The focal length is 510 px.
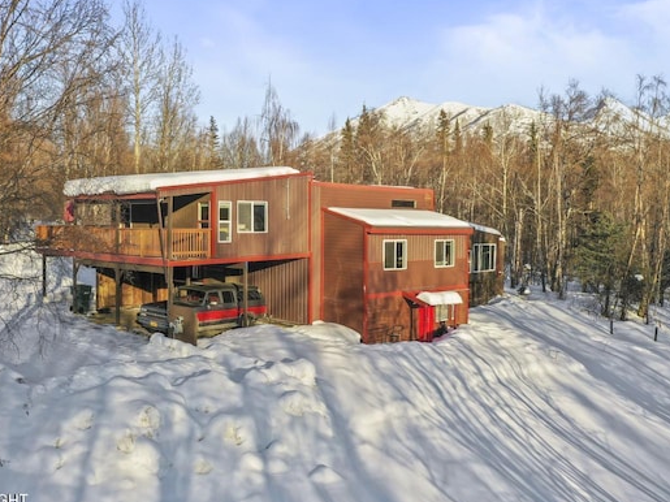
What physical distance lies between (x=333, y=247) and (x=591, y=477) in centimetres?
1117

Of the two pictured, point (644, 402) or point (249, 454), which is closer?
point (249, 454)

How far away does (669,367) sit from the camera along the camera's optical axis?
18644 millimetres

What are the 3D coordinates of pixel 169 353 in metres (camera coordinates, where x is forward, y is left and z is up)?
(12.56, 4.19, -2.58)

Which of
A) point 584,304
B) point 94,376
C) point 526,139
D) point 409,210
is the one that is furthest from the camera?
point 526,139

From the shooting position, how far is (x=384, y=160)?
49.6 metres

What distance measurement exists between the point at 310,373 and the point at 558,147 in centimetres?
2668

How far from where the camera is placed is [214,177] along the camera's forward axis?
54.1ft

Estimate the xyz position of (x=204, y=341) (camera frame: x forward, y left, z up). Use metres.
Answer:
(15.56, 4.07, -2.82)

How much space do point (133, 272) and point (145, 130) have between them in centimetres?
1276

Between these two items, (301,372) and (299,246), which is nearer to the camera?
(301,372)

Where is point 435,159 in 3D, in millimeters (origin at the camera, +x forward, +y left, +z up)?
(54761, -10633, 9809)

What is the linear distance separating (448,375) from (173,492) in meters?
8.76

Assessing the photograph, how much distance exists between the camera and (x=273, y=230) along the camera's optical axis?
18218 mm

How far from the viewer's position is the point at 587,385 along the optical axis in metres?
15.6

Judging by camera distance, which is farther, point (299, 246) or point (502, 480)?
point (299, 246)

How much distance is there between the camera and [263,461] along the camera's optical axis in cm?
805

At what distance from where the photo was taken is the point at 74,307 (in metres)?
19.1

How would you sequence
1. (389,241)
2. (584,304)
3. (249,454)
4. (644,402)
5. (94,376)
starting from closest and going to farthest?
(249,454)
(94,376)
(644,402)
(389,241)
(584,304)

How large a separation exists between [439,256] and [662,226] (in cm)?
1558

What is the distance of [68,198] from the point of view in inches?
396

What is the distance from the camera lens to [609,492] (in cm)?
1010

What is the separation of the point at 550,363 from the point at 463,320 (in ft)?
18.3
